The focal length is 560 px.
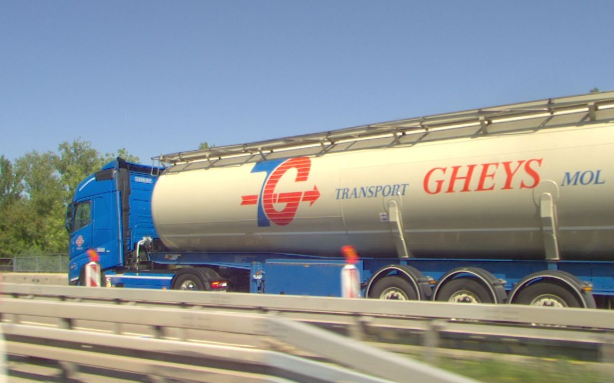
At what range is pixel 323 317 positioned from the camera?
695 cm

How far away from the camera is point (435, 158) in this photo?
9.90m

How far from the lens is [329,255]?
11.7 metres

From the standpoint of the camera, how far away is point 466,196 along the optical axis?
9.47 meters

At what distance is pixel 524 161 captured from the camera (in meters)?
8.99

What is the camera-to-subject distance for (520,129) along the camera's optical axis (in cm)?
936

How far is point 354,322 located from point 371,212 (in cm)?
422

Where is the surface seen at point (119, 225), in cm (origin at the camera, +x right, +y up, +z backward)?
(-505, -87, -1479)

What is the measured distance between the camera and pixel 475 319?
5624mm

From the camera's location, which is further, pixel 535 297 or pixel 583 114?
pixel 535 297

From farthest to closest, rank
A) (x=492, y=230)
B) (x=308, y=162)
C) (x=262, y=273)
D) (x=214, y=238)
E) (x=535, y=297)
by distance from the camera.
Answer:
1. (x=262, y=273)
2. (x=214, y=238)
3. (x=308, y=162)
4. (x=535, y=297)
5. (x=492, y=230)

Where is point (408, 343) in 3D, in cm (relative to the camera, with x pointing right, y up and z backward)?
(115, -165, -622)

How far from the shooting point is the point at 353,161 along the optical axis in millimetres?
10893

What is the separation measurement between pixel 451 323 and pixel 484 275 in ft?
12.5

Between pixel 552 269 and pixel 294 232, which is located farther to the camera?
pixel 294 232

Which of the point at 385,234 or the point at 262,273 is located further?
the point at 262,273

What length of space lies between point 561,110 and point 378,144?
320 cm

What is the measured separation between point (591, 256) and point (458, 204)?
2.17 meters

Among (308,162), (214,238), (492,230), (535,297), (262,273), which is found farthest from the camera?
(262,273)

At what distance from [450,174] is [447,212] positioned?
2.03 feet

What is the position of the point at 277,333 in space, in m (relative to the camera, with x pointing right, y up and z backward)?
(-0.24, -1.10, -4.39)

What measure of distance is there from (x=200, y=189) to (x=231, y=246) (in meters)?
1.49

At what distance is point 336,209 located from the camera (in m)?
10.9
